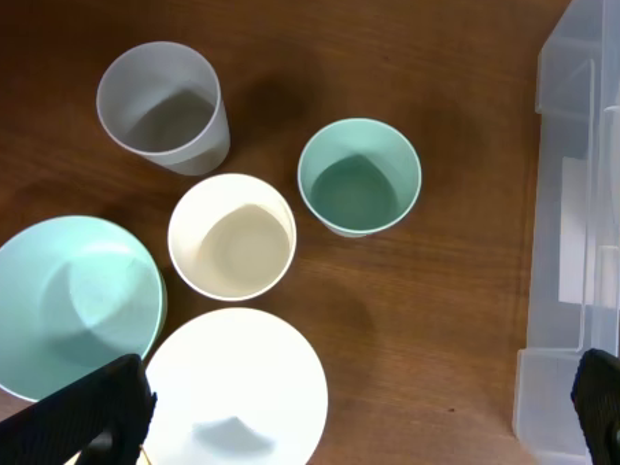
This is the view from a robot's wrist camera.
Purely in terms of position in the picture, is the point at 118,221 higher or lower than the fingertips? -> higher
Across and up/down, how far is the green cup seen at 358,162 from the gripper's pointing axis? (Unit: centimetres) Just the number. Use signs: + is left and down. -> (0.7, 4.3)
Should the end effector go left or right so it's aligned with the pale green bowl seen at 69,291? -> left
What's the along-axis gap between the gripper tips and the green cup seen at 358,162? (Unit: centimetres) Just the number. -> 26.7
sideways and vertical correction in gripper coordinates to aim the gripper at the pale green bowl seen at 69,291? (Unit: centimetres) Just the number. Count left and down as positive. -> (22.3, 12.1)
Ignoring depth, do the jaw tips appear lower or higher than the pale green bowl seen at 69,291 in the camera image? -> lower
